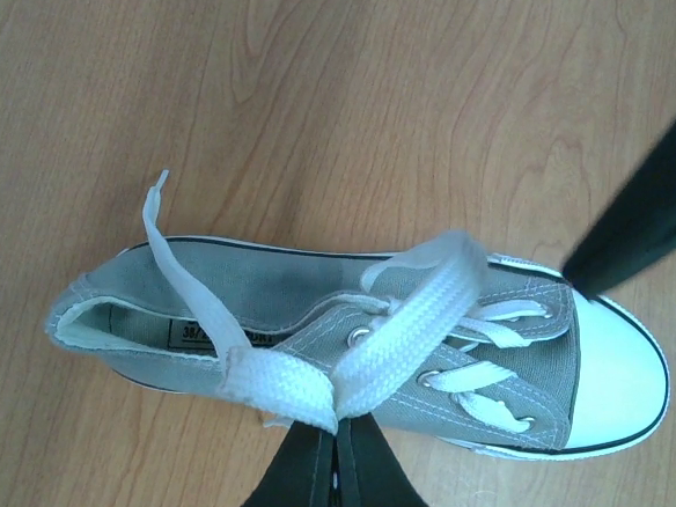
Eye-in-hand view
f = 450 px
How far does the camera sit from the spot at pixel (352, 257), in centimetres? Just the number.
19.8
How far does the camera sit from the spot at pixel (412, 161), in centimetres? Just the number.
24.0
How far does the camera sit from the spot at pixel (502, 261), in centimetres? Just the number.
21.2
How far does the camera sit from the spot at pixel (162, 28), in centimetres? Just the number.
22.5
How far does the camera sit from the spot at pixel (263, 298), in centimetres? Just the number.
17.5
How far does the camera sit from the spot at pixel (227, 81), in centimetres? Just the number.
22.7
